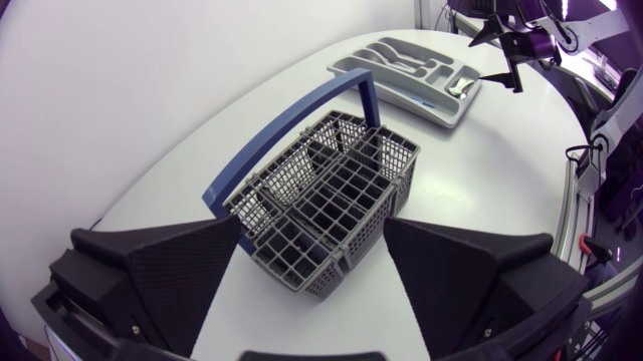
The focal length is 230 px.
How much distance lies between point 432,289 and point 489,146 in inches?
17.27

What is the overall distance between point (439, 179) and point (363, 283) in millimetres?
213

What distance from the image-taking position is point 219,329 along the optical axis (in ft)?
0.866

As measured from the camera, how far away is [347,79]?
212 mm

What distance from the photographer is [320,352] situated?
22.3 cm

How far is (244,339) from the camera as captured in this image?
0.820 feet

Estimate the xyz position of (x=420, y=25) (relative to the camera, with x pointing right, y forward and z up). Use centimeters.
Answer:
(48.5, 79.9, 61.9)

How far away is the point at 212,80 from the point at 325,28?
475 mm

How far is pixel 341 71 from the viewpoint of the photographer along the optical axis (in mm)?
535

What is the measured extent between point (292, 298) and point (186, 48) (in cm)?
64.3

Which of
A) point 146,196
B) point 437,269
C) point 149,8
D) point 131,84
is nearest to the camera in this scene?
point 437,269

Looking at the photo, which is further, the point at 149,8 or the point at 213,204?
the point at 149,8

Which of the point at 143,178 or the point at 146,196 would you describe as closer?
the point at 146,196

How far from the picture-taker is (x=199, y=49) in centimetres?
53.1

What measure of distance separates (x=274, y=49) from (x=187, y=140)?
1.350 feet

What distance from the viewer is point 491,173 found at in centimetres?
32.1

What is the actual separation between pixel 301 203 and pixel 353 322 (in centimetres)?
17.8

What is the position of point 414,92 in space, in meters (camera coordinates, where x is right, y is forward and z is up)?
(0.247, 0.492, 0.171)

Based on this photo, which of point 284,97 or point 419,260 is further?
point 284,97

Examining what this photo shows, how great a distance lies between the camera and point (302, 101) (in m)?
0.193

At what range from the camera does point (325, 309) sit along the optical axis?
0.265 metres

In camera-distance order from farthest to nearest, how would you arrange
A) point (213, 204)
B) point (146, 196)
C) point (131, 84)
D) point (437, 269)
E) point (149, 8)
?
point (146, 196) > point (131, 84) > point (149, 8) > point (213, 204) > point (437, 269)

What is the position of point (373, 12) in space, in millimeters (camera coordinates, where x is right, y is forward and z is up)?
(290, 880, 718)
